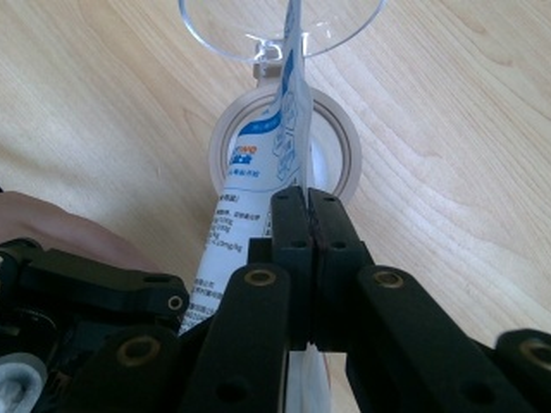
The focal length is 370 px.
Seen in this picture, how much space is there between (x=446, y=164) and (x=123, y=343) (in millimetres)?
288

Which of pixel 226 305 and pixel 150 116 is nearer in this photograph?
pixel 226 305

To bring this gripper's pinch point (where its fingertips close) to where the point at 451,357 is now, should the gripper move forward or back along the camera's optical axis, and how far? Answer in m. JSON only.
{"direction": "back", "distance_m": 0.058}

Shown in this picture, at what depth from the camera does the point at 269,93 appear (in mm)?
187

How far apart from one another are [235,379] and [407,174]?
0.267 metres

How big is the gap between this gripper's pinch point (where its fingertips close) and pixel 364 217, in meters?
0.184

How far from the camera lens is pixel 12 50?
0.269 metres

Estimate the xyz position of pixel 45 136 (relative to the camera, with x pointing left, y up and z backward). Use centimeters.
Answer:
(16.8, 5.1, -26.9)

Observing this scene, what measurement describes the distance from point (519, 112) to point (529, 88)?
0.022 metres

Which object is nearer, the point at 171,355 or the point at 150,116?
the point at 171,355

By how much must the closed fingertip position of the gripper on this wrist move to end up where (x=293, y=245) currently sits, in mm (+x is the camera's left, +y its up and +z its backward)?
(3, 0, 28)

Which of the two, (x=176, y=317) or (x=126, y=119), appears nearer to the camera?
(x=176, y=317)

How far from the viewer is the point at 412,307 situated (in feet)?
0.218

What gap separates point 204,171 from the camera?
278 mm

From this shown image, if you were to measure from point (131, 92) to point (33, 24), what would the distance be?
0.087 meters

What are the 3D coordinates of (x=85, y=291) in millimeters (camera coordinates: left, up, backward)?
(68, -31, -132)

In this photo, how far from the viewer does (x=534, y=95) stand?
0.299 m

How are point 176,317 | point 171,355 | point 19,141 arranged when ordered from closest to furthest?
point 171,355, point 176,317, point 19,141

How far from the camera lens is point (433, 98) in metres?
0.293

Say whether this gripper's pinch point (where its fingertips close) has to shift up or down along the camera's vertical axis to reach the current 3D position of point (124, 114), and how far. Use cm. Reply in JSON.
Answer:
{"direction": "up", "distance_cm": 7.7}

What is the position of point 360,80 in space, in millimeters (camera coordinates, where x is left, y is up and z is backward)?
(-66, 98, -289)

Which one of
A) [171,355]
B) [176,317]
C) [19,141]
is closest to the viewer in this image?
[171,355]

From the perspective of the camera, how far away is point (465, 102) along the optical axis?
29.5cm

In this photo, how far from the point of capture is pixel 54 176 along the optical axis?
26.9 centimetres

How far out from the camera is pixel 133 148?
0.274 m

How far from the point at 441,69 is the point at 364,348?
0.283 meters

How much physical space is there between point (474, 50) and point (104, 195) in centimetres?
30.7
